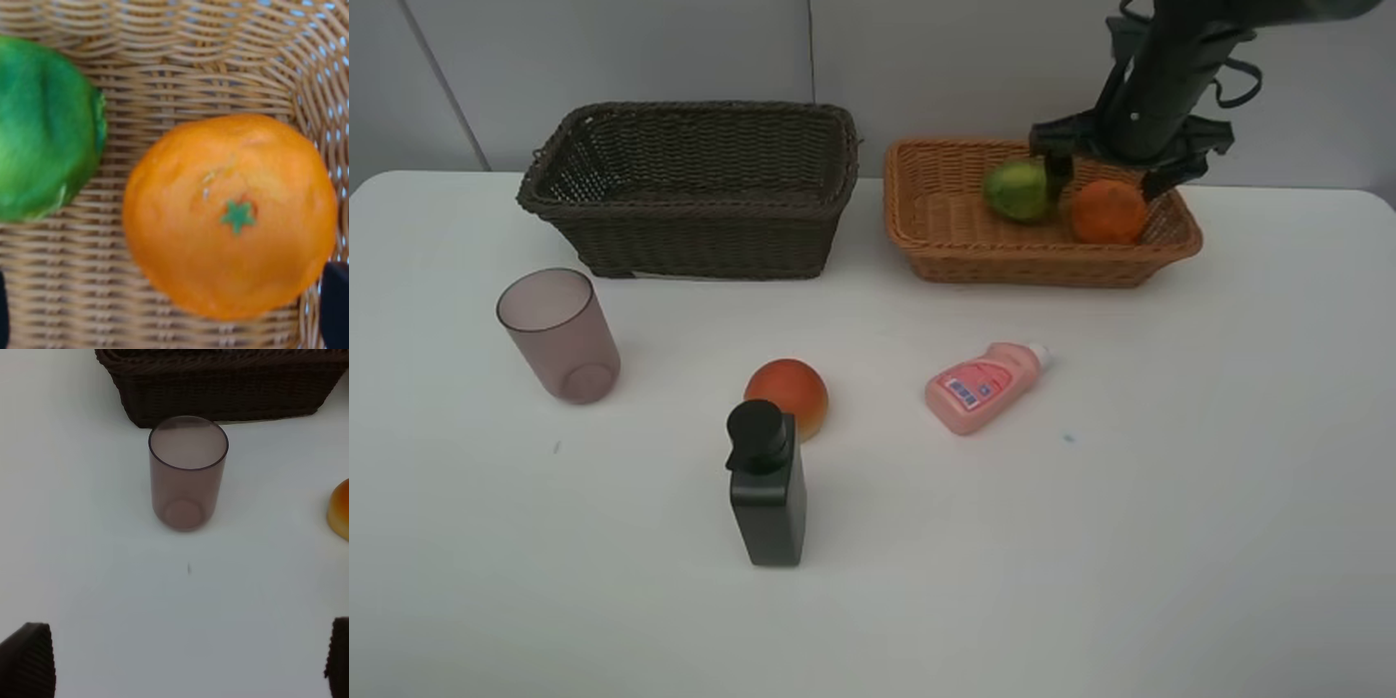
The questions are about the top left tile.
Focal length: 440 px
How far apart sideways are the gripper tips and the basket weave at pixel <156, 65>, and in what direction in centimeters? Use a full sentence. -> The arm's lateral step to align the jaws with the basket weave at pixel <156, 65> is 0.1 centimetres to the left.
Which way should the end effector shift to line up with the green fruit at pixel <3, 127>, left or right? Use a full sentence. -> To grasp the green fruit at pixel <3, 127>, the jaws have to slide left.
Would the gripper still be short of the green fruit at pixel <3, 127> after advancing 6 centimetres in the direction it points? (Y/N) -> N
